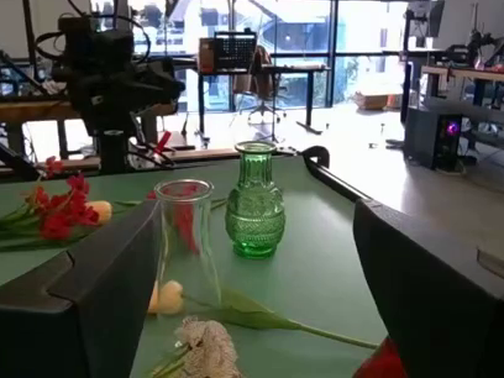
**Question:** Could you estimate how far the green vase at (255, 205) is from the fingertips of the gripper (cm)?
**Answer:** 35.1

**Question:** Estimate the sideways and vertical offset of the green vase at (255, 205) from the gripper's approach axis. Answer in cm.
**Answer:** right 1.6 / down 16.1

